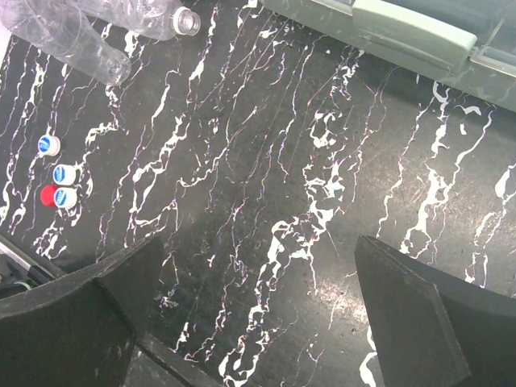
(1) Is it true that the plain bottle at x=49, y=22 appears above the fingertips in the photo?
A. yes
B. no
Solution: A.
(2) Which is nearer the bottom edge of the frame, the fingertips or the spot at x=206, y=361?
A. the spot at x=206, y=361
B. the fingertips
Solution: A.
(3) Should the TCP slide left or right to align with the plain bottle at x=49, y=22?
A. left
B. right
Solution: A.
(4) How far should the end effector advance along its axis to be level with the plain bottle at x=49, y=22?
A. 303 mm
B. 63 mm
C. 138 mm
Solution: A.
